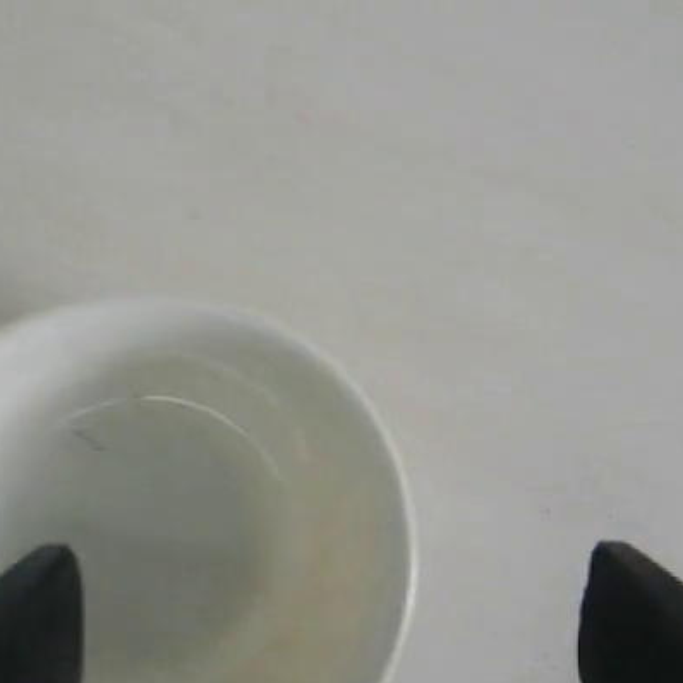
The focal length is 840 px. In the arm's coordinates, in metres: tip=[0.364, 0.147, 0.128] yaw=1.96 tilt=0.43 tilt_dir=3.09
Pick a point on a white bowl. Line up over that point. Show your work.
White bowl: at (218, 479)
Spot straight below the gripper: (246, 497)
Error right in the picture ≈ -0.009 m
Error up in the picture ≈ 0.005 m
Picture right, in the arm's axes = (cos(yaw), sin(yaw)) = (cos(1.96), sin(1.96)) = (-0.379, 0.925)
Picture up, in the arm's axes = (-sin(yaw), cos(yaw)) = (-0.925, -0.379)
Move = error right × picture right + error up × picture up = -0.009 × (-0.379, 0.925) + 0.005 × (-0.925, -0.379) = (-0.001, -0.010) m
Goal = tip + move = (0.364, 0.147) + (-0.001, -0.010) = (0.363, 0.137) m
Distance to move = √((-0.001)² + (-0.010)²) = 0.010 m
Lined up before the move (within 0.02 m)? 0.010 < 0.02, so yes
